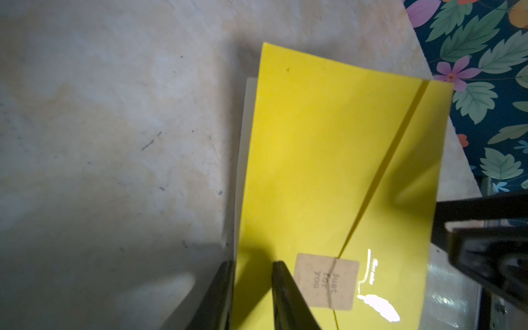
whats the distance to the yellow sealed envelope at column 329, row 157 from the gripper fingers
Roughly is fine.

roughly 7 cm

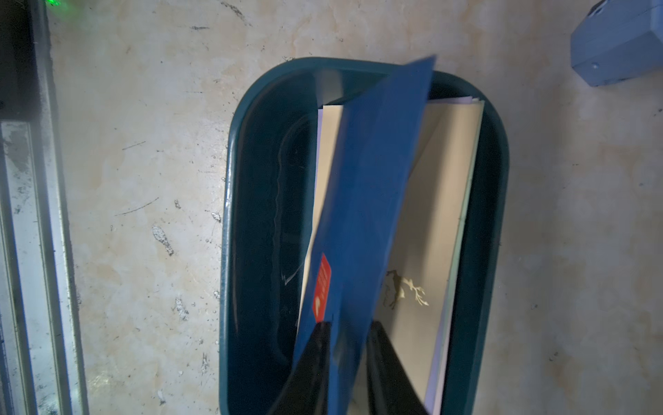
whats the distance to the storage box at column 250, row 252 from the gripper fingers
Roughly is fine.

roughly 9 cm

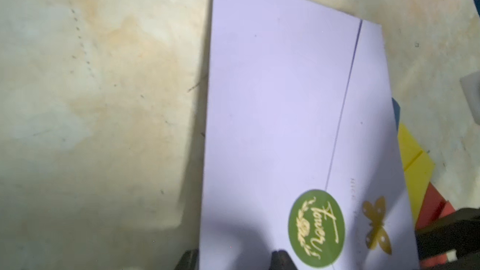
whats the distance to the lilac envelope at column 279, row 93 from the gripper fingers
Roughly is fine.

roughly 7 cm

